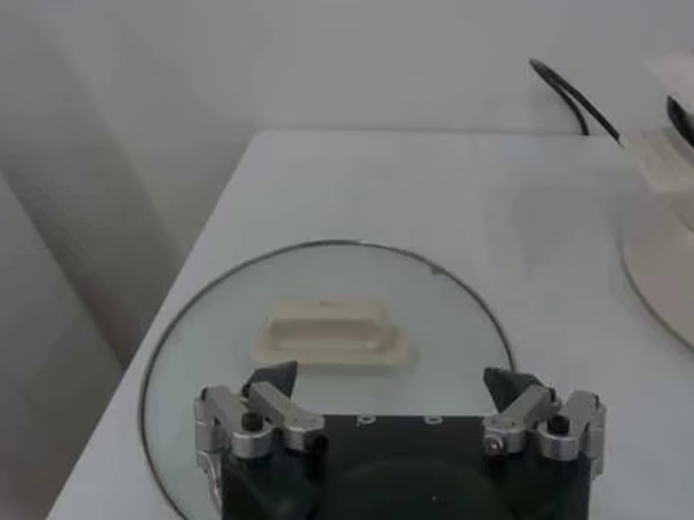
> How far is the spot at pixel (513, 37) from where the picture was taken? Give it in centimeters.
54.0 cm
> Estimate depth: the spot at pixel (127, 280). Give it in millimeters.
876 mm
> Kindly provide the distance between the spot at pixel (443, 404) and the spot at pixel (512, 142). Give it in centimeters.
39.9 cm
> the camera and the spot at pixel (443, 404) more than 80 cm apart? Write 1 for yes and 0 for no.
0
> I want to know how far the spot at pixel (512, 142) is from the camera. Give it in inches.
23.6 in
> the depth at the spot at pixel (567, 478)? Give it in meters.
0.136 m
